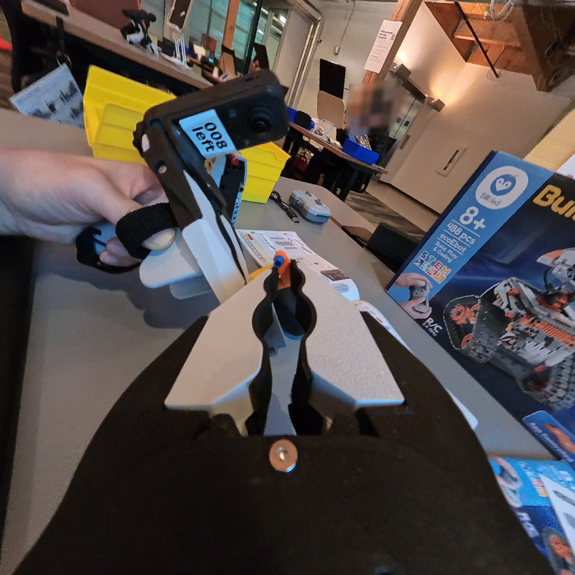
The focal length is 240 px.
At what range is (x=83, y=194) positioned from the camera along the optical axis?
5.76 inches

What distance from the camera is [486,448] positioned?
0.233m

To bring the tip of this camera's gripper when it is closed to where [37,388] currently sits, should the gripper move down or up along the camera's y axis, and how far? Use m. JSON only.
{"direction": "down", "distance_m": 0.073}

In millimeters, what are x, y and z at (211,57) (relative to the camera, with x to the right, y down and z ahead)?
(-1539, -4671, 4909)

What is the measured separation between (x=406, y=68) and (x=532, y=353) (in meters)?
6.855

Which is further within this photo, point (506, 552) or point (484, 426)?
point (484, 426)

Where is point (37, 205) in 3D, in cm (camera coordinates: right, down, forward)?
(-15.3, -5.0, 14.8)

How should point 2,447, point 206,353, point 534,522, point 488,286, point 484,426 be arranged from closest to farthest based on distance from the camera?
1. point 206,353
2. point 2,447
3. point 534,522
4. point 484,426
5. point 488,286

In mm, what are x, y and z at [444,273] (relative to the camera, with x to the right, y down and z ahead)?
(214, -19, 329)

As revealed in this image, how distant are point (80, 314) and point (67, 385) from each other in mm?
60

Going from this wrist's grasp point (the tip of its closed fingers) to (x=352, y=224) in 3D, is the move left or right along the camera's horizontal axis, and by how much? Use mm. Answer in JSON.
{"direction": "right", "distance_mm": 171}

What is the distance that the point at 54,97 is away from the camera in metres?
1.015

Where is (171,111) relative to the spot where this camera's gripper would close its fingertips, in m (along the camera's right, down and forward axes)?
(-0.084, -0.118, 0.026)

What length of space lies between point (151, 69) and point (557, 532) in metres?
1.851

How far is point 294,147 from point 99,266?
10.502ft

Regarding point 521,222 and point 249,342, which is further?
point 521,222

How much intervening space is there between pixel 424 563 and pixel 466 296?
0.344 metres

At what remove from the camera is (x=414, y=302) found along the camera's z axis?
36.7cm

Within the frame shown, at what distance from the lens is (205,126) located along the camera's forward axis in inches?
7.29

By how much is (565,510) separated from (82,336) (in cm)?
42.0

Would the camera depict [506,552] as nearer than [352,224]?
Yes

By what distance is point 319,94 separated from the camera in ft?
7.305

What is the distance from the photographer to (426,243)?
34.7 centimetres

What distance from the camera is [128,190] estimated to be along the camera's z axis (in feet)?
0.554

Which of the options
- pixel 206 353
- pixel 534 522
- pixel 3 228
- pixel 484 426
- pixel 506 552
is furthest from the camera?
pixel 484 426

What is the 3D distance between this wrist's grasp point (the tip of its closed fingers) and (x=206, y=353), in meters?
0.086

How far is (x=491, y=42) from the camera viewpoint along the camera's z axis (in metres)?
4.894
